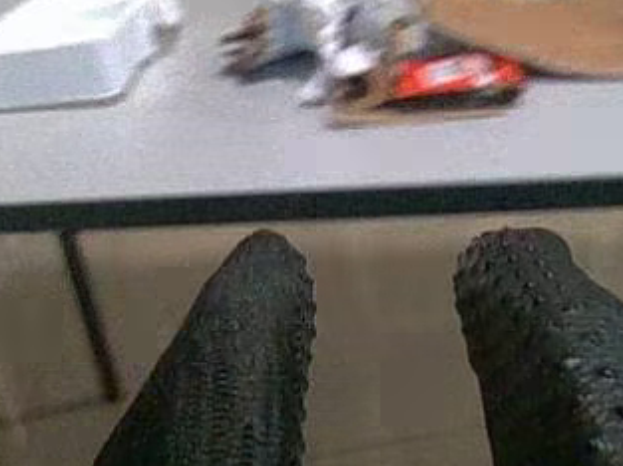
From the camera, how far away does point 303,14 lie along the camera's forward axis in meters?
0.394

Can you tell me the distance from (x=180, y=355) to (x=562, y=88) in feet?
1.106

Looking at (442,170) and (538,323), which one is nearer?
(538,323)

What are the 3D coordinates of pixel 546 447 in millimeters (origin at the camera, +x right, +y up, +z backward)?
(20, -18, -68)

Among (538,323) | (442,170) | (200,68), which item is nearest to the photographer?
(538,323)

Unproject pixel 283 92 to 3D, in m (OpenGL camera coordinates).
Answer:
(-0.014, 0.071, -0.405)

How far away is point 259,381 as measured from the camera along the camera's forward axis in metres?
0.070

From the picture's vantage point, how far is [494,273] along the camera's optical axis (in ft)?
0.287

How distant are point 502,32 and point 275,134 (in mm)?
140

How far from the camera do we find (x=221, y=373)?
0.228 ft

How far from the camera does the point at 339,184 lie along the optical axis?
0.318 metres

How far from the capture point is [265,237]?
9.5cm

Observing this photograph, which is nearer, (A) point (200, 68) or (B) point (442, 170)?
(B) point (442, 170)

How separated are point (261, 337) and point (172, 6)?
0.461m

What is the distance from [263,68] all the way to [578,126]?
0.571 ft

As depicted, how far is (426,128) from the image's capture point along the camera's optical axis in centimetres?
35.3

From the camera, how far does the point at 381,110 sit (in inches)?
14.54

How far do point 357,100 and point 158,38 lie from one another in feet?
0.553

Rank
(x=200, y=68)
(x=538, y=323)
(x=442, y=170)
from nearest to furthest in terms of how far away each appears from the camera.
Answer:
(x=538, y=323) → (x=442, y=170) → (x=200, y=68)

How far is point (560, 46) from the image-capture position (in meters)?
0.407

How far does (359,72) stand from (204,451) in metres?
0.322

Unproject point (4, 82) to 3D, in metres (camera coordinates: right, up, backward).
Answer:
(-0.160, 0.078, -0.418)
